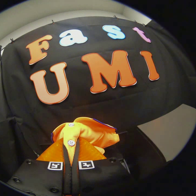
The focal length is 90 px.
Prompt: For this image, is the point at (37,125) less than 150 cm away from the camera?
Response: Yep.

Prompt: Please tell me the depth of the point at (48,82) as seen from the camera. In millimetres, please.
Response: In this image, the depth of the point at (48,82) is roughly 617 mm.

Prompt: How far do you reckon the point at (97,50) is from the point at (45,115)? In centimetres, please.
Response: Measured point to point, the point at (97,50) and the point at (45,115) are 78.7 cm apart.

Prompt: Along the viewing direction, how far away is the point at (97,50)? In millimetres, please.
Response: The z-distance from the camera to the point at (97,50) is 637 mm.

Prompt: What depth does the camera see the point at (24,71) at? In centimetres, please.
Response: From where the picture was taken, the point at (24,71) is about 57.8 cm away.

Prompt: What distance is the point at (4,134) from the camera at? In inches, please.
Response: The point at (4,134) lies at roughly 14.0 in from the camera.

